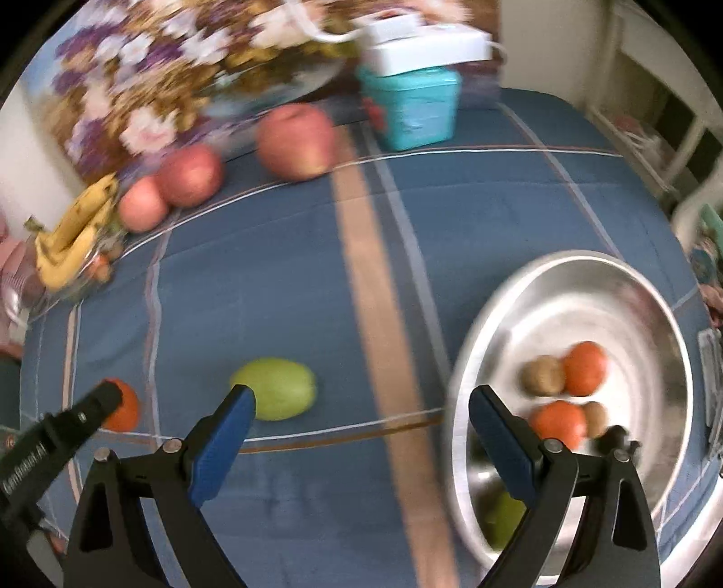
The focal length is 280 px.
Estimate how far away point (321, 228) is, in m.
0.213
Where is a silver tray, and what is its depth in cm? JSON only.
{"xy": [565, 299], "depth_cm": 16.3}
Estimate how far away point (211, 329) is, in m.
0.198
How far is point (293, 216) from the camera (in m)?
0.223
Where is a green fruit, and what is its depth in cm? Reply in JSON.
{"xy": [282, 384], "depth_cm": 14.8}
